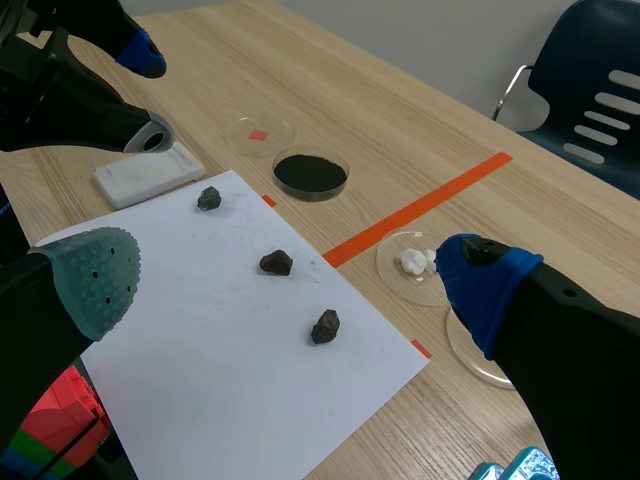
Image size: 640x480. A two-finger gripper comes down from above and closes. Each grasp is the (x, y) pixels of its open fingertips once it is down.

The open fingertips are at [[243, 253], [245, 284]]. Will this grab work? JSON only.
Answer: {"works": false, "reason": "misses"}

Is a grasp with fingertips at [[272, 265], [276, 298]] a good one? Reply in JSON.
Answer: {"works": false, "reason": "finger_hits_object"}

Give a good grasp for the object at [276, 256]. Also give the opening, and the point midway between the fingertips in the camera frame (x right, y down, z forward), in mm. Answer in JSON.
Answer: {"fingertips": [[267, 288], [283, 245]], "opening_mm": 52, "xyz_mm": [-46, 26, 361]}

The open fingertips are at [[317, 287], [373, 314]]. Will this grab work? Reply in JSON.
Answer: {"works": false, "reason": "misses"}

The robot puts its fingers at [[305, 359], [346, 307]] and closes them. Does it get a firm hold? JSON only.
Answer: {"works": true}

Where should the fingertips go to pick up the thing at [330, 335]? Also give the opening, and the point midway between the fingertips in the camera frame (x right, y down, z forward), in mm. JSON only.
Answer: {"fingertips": [[307, 319], [345, 346]], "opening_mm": 39, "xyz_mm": [0, 77, 319]}

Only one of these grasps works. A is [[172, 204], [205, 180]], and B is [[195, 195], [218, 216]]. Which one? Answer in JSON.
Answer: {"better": "B", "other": "misses"}

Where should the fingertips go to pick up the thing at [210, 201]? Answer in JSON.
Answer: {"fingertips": [[196, 188], [222, 219]]}

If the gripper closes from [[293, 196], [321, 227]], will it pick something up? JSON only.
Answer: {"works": false, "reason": "finger_hits_object"}

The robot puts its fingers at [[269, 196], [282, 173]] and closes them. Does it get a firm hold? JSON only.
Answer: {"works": true}

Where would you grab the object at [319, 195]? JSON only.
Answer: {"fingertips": [[308, 186], [308, 212]]}

